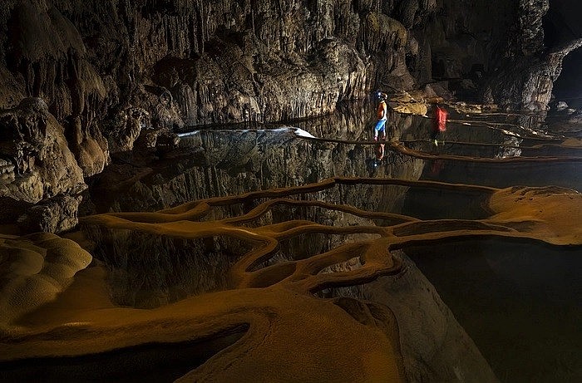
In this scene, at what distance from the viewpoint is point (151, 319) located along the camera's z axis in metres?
3.79

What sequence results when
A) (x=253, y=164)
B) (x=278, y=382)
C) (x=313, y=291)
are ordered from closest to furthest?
(x=278, y=382)
(x=313, y=291)
(x=253, y=164)

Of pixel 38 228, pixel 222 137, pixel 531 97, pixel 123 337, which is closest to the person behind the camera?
pixel 123 337

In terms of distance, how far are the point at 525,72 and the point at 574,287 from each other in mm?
18948

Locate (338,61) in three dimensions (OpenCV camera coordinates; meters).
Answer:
(2.11, -5.72, 18.34)

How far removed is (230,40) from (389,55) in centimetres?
990

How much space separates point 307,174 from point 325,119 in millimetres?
8498

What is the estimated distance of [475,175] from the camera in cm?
916

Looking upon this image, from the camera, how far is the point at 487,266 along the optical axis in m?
5.12

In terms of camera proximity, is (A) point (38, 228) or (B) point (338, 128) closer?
(A) point (38, 228)

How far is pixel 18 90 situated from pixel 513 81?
21.1 meters

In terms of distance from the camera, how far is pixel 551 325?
395 cm

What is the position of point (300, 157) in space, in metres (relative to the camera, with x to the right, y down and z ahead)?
(0.25, -0.89, 10.89)

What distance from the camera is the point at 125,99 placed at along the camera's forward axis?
478 inches

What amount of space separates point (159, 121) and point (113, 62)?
7.79 feet

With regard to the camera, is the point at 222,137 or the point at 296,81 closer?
the point at 222,137

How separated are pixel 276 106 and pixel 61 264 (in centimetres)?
1254

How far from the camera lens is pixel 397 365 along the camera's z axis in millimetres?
3236

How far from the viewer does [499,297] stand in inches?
174

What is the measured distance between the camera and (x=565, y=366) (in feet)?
11.1

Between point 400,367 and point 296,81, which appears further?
point 296,81

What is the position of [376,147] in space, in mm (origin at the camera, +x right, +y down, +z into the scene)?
(2470, -1277, 12047)

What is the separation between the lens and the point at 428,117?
17.9 m
